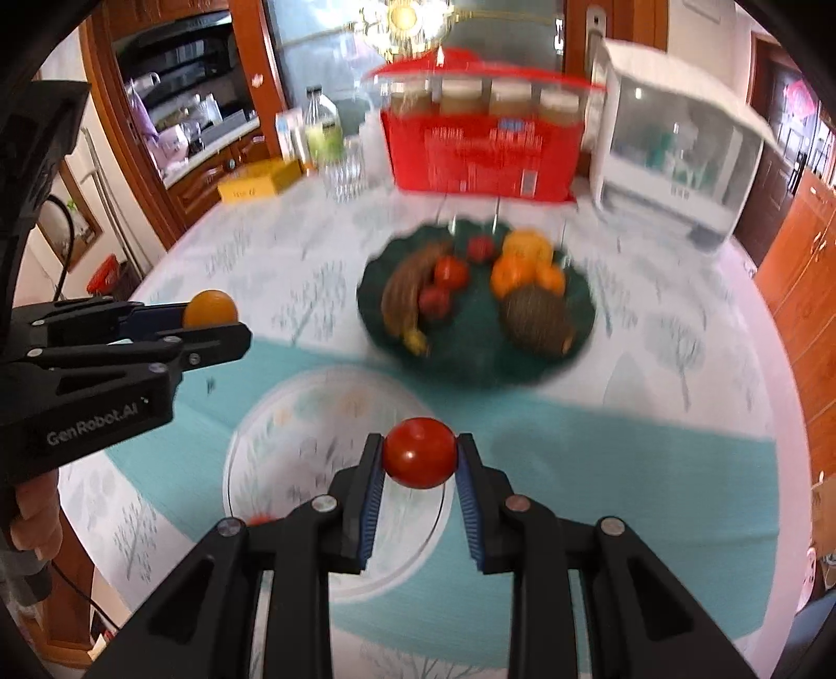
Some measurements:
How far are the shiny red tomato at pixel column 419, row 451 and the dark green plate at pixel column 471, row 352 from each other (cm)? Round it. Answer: 19
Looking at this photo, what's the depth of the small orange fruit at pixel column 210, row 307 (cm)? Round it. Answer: 13
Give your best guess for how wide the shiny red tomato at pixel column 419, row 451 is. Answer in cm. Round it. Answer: 3
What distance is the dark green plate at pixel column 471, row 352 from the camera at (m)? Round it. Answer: 0.28
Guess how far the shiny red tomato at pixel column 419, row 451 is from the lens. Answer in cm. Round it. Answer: 11
